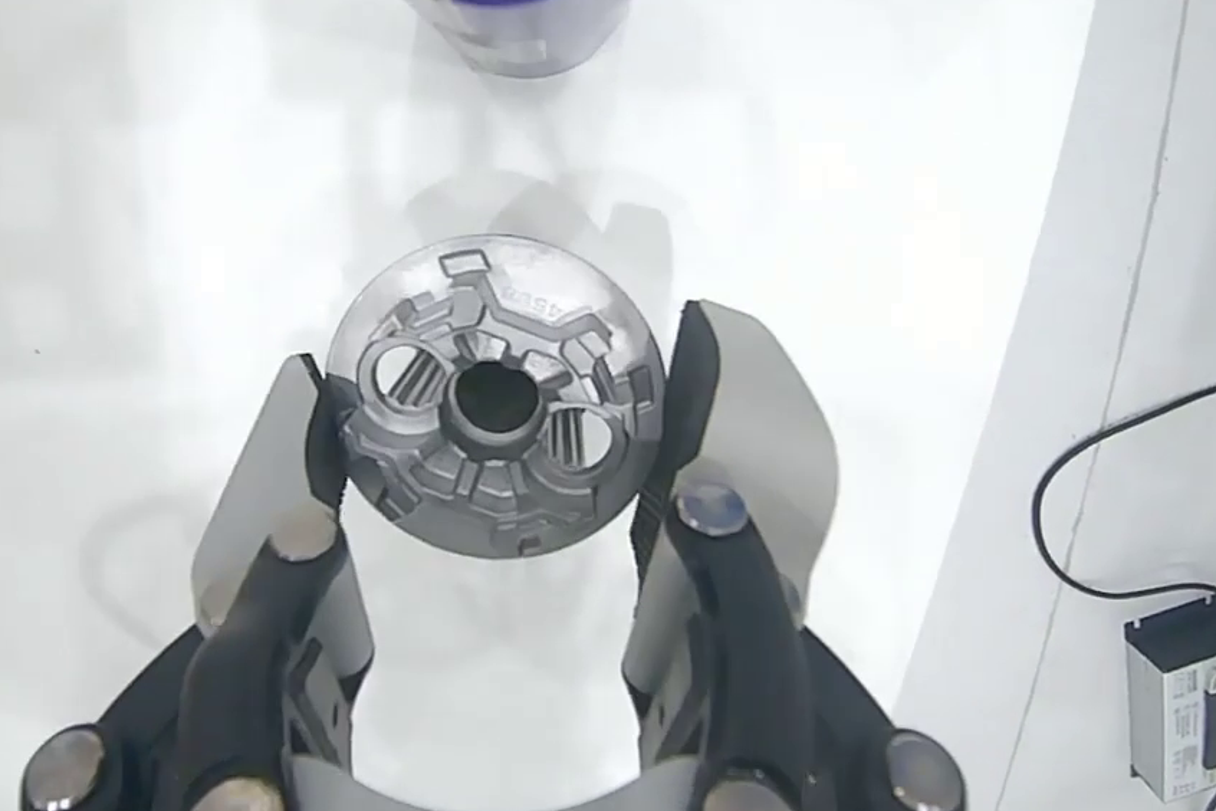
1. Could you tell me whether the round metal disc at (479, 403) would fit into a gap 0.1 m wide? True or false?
True.
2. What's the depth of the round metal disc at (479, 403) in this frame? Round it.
It's about 11 cm away.
